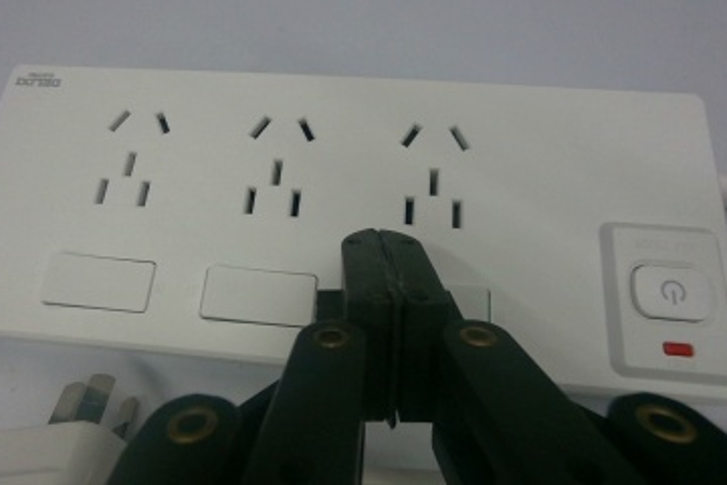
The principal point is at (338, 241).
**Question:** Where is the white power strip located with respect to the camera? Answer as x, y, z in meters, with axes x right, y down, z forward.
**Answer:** (-0.047, -0.015, 0.125)

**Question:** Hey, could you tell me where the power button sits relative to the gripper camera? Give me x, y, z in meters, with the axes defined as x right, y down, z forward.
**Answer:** (0.082, 0.013, 0.107)

